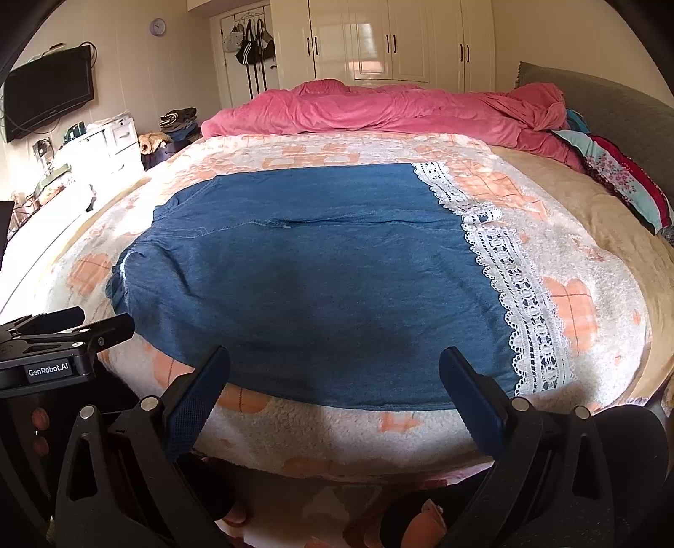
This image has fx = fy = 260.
distance camera pixel (381, 138)
I need it in cm. No need to be exact.
Answer:
67
Along the viewing direction, how far away is pixel (503, 283) (cm)? No need to be exact.
Answer:
20
depth from camera for pixel (234, 84)
I need it in cm. No need to be exact.
Answer:
251
